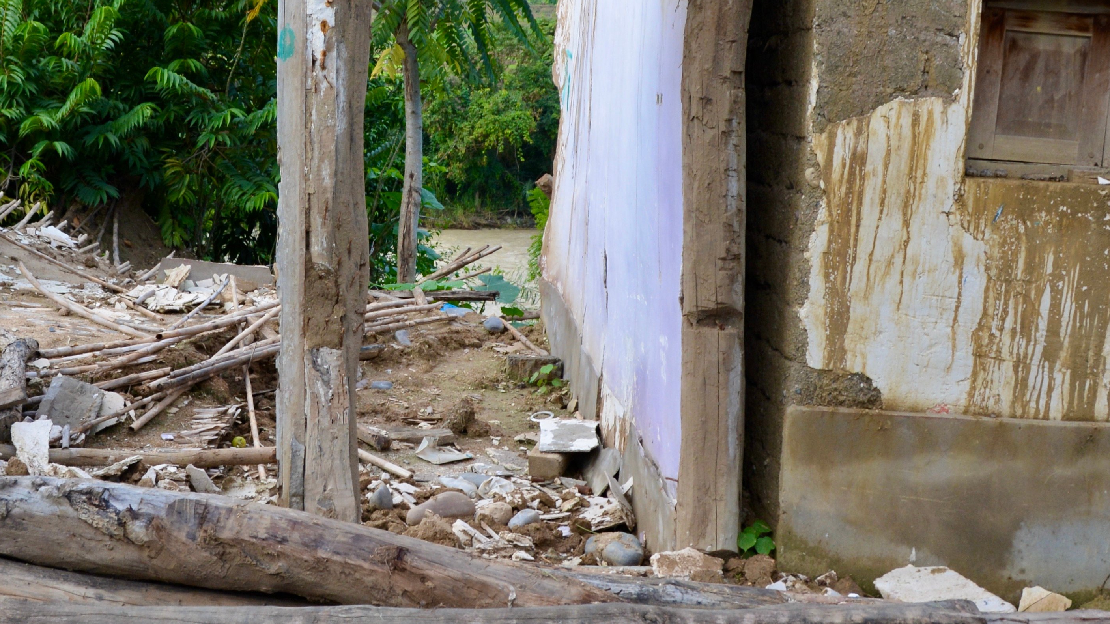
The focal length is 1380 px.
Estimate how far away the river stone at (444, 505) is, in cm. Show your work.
Edges: (407, 514), (475, 506)
Physical span ≈ 30.8 cm
Apparent span = sqrt((475 - 407)^2 + (514 - 506)^2) = 68 px
Depth = focal length * physical span / apparent span = 1380 * 30.8 / 68 = 625.1 cm
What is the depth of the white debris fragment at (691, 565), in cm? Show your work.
Edges: (651, 559), (723, 568)
Physical span ≈ 27.2 cm
Apparent span = sqrt((723 - 651)^2 + (568 - 559)^2) = 73 px
Depth = focal length * physical span / apparent span = 1380 * 27.2 / 73 = 514.2 cm
